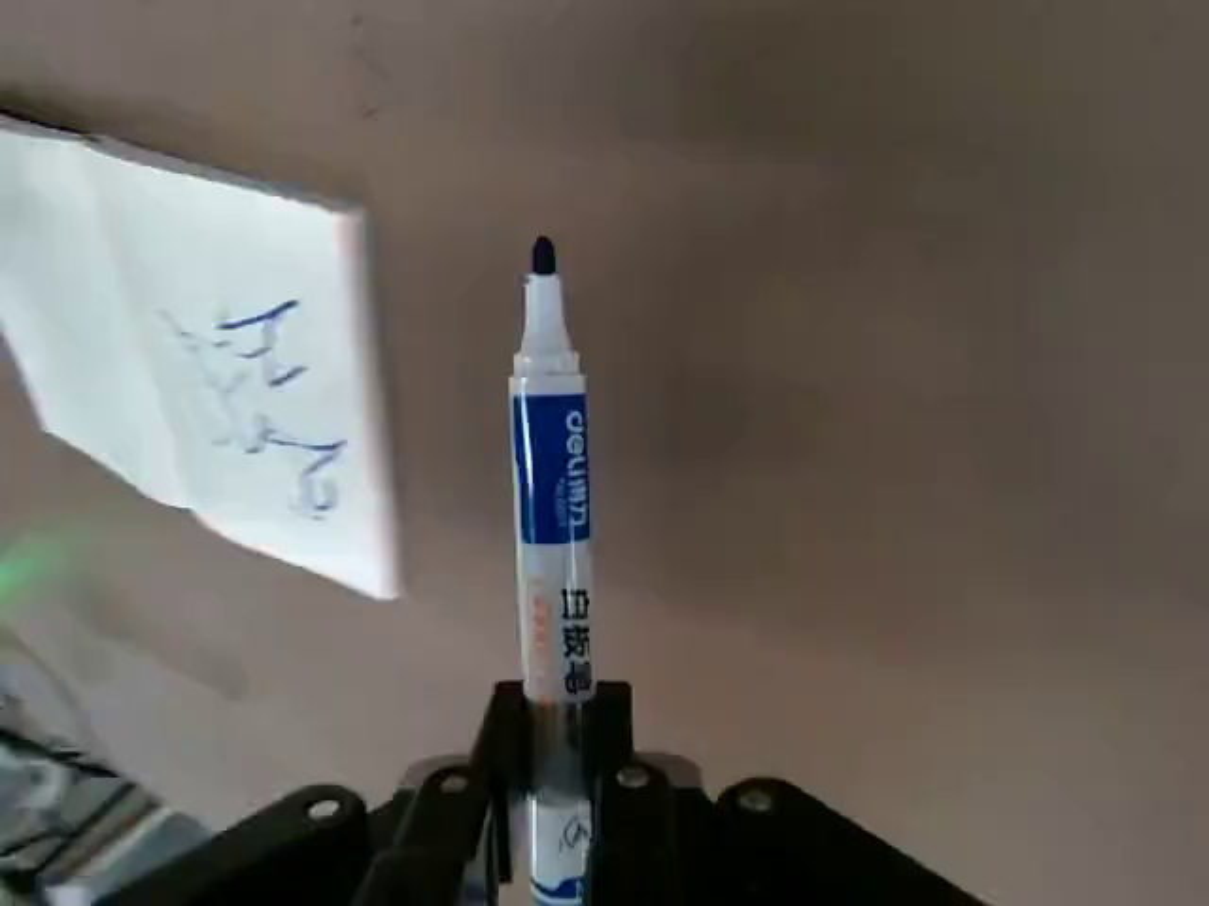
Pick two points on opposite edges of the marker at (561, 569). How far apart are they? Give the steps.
Actual size ≈ 1.4 cm
Endpoints: (519, 571), (590, 568)
Size in the image = √((590 − 519)² + (571 − 568)²) = 71 px
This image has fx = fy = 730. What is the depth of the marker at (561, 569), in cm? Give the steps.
Distance = focal length × actual size ÷ size in the image = 730 × 1.4 ÷ 71 = 14.4 cm
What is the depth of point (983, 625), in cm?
24.7
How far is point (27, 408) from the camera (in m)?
0.49
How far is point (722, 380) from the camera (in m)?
0.25
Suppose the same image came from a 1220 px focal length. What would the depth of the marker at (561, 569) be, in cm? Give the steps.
Distance = focal length × actual size ÷ size in the image = 1220 × 1.4 ÷ 71 = 24.1 cm
